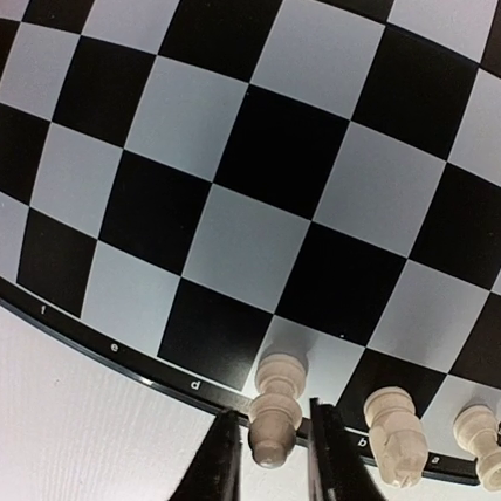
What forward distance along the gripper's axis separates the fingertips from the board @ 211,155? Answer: 0.054 meters
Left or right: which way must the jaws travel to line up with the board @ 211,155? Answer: left
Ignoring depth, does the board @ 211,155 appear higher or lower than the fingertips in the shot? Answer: higher
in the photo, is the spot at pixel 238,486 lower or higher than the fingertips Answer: lower
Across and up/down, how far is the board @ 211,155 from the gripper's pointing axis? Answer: 0.018 meters to the left, then 0.053 meters up
